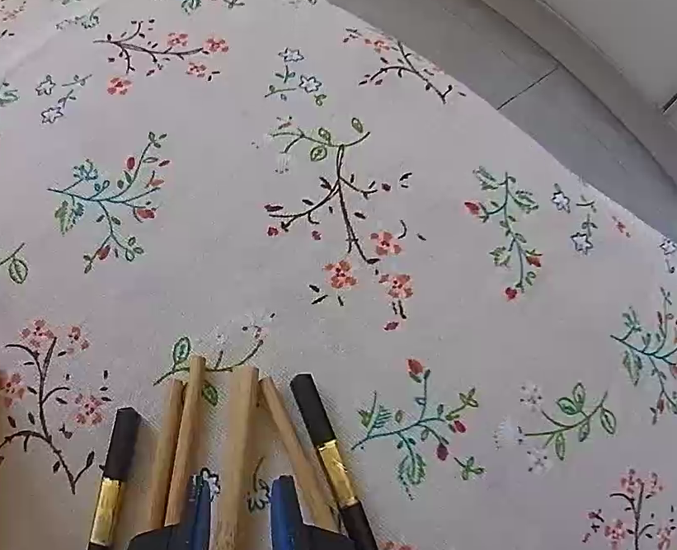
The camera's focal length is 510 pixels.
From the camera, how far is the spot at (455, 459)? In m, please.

Its depth is about 0.151 meters.

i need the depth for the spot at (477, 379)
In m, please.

It's 0.162 meters away.

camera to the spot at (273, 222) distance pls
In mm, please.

I'd estimate 171 millimeters.

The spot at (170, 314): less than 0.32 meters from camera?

Yes.

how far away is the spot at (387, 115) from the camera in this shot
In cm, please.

The depth is 19.8 centimeters.

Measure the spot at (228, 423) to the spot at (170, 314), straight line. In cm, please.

I get 3.9 centimeters.

